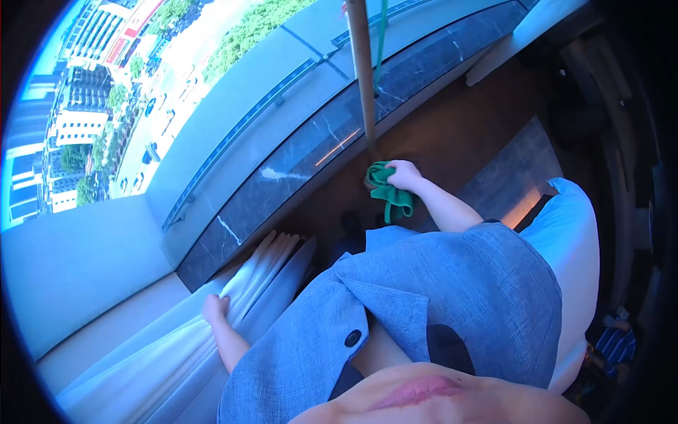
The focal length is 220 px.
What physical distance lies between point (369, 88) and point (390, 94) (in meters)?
0.24

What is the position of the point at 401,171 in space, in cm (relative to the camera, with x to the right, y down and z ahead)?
(16.2, -10.5, 50.0)

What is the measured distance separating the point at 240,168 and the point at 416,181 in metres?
0.55

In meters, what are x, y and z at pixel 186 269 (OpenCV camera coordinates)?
(-0.668, 0.247, 0.795)

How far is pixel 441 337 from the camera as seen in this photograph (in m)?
0.13

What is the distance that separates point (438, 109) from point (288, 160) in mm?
1089

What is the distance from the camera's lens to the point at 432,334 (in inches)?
5.56

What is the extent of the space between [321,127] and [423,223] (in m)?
0.40

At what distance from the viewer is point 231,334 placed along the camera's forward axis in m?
0.41

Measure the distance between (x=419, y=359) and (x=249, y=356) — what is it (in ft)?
0.67

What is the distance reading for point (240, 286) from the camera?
64.1cm

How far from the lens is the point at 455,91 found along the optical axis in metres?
1.06

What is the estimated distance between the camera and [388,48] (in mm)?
529

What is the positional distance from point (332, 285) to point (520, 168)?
144.4 cm

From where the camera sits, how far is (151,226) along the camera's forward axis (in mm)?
842

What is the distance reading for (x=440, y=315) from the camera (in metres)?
0.18

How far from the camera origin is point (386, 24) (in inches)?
21.27

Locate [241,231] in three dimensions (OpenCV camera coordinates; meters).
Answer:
(-0.322, 0.058, 0.707)
